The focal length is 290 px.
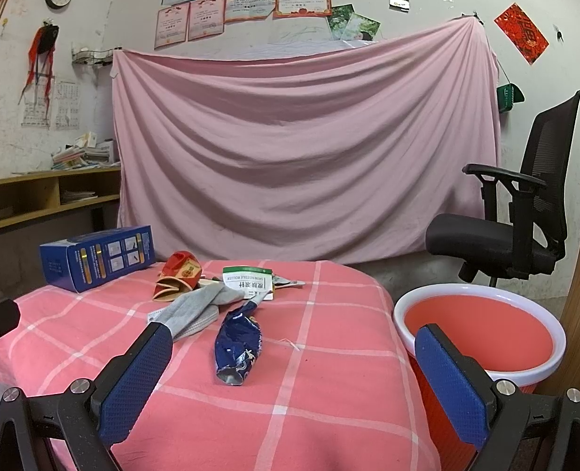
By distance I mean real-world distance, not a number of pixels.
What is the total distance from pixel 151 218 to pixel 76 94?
0.846 metres

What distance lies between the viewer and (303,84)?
43.12 inches

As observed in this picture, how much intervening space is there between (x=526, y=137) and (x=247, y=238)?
1476mm

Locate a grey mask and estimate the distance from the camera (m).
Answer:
(195, 310), 0.270 m

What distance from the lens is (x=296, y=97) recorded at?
1.111 metres

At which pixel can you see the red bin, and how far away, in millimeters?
(477, 336), 410 millimeters

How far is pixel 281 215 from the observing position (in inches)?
47.37

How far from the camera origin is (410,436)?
0.154 metres

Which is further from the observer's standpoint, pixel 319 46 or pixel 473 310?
pixel 319 46

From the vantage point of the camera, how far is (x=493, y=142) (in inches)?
39.60

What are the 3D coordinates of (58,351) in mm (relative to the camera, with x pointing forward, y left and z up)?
(204, 236, -117)

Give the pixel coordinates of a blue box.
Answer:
(99, 256)

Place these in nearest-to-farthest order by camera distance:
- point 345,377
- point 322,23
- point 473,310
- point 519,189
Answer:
point 345,377
point 473,310
point 519,189
point 322,23

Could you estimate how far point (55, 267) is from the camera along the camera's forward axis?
1.135 ft

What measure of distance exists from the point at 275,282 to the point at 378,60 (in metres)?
1.105

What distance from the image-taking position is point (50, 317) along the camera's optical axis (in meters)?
0.262

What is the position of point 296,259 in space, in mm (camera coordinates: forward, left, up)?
(1231, -27, -102)

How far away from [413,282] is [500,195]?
2.028 ft

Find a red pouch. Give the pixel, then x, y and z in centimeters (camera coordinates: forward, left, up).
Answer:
(179, 280), at (35.7, 14.6, -5.8)

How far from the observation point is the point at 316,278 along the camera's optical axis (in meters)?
0.468

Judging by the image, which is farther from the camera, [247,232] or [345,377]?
[247,232]

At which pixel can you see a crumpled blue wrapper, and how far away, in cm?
[238, 345], 22.0 cm

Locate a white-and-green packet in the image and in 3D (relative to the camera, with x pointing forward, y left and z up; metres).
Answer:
(247,282), at (0.387, 0.058, -0.064)
